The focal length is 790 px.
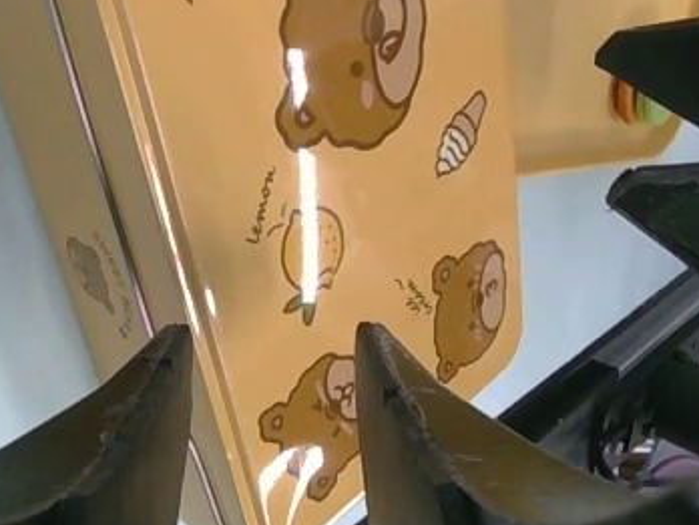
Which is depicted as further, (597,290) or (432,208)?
(597,290)

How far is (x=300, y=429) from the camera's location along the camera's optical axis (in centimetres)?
18.7

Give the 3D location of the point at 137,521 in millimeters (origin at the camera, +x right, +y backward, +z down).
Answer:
(-25, -91, 30)

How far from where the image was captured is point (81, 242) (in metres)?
0.17

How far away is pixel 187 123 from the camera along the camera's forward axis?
0.462 feet

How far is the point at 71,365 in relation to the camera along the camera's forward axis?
0.683 ft

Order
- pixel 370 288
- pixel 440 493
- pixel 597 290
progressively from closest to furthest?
pixel 440 493 → pixel 370 288 → pixel 597 290

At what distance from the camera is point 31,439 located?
0.291 ft

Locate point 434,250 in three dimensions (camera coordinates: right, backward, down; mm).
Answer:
(22, -207, -3)

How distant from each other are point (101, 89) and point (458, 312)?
0.12 m

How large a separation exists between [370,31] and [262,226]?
49mm

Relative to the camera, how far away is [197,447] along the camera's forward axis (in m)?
0.18

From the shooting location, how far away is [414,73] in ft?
0.60

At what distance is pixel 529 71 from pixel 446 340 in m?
0.16

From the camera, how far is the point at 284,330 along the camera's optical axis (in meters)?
0.17

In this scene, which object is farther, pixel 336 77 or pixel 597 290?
pixel 597 290

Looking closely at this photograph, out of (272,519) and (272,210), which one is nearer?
(272,210)

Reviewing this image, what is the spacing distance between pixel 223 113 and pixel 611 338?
0.43 m

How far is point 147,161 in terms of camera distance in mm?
138

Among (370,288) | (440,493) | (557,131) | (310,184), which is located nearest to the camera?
(440,493)

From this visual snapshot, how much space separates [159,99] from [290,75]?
0.03m

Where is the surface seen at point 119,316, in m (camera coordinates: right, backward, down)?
(-0.053, -0.178, 0.012)

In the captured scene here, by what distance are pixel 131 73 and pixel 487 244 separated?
12.3 cm
